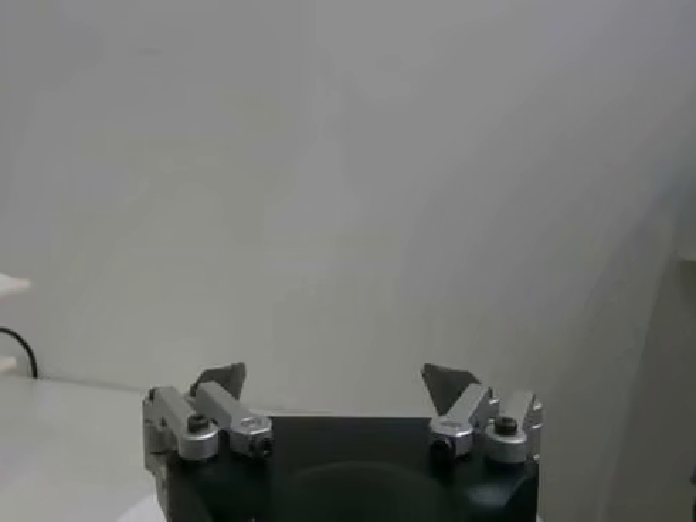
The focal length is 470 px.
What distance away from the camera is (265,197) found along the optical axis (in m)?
0.608

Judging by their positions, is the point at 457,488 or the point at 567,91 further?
the point at 567,91

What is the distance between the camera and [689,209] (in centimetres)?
60.9

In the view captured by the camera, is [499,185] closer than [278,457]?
No

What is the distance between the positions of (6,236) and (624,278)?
0.835 meters

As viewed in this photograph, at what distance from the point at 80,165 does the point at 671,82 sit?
765 millimetres

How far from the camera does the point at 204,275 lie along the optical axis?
2.027ft

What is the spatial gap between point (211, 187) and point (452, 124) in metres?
0.323

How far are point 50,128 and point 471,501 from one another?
27.40 inches

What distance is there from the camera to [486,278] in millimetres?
617

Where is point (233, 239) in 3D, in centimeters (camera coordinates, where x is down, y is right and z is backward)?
(-2.9, -15.5, -61.4)

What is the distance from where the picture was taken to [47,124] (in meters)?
0.605

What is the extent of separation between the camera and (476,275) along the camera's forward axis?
61.6cm

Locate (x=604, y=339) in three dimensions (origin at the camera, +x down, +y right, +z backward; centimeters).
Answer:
(10.2, 33.1, -62.4)

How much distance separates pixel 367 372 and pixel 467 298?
164 mm

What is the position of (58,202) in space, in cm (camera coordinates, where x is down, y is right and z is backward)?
(-8.2, -40.1, -61.2)

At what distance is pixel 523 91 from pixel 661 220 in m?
0.238

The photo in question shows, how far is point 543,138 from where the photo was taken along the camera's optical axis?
1.965 feet

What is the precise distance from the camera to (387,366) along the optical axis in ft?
2.059

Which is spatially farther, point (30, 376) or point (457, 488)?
point (30, 376)

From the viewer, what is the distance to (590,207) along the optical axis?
23.94 inches
